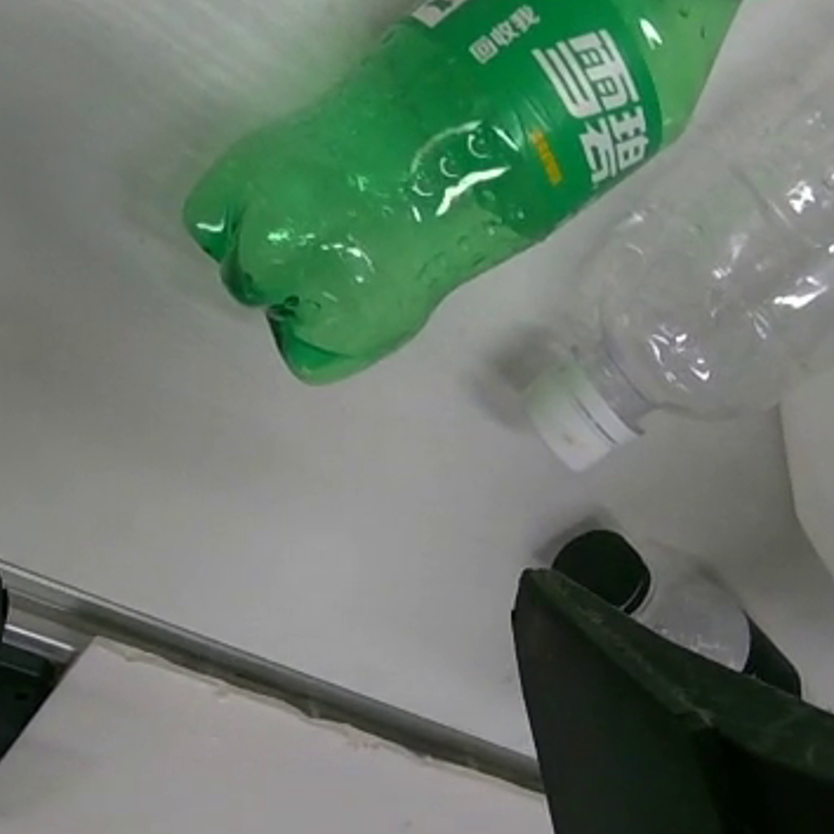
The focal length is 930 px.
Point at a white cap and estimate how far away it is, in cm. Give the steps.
Location: (573, 415)
Endpoints: (538, 377), (606, 454)
Apparent size = √((606 − 538)² + (454 − 377)²) = 103 px
Real size ≈ 3.0 cm
Distance from the camera = focal length × real size ÷ apparent size = 930 × 3.0 ÷ 103 = 27.1 cm
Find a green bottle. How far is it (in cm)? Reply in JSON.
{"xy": [557, 62], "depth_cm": 18.8}
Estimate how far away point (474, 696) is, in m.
0.403
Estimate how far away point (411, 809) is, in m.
0.445
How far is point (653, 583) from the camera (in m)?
0.332
